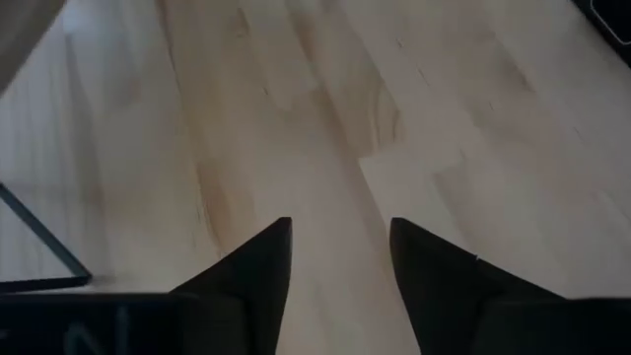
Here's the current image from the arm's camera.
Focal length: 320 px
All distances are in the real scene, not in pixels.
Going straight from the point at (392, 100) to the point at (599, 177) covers 149 millimeters.
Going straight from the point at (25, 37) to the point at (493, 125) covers 305 millimeters.
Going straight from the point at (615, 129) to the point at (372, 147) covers 161 millimeters.
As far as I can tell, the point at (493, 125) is 233 millimeters from the camera.
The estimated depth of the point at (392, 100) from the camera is 259 millimeters.
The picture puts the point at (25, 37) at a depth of 183 millimeters.
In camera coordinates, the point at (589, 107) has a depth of 218 millimeters.
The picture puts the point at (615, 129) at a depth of 210 millimeters.
